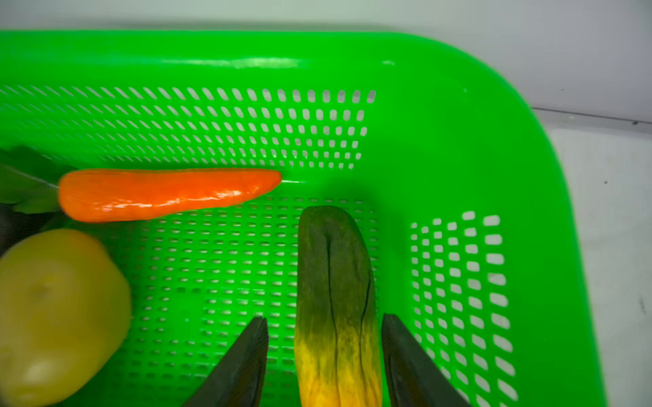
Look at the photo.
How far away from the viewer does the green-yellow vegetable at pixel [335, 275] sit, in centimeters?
About 12.6 centimeters.
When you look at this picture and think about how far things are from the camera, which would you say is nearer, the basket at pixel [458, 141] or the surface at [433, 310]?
The basket at pixel [458, 141].
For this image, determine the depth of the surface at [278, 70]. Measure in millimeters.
About 101 millimeters.
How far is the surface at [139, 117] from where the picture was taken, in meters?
About 0.130 meters.
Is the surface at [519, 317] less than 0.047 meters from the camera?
Nope.
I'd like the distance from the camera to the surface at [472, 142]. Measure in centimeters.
About 10.3 centimeters.
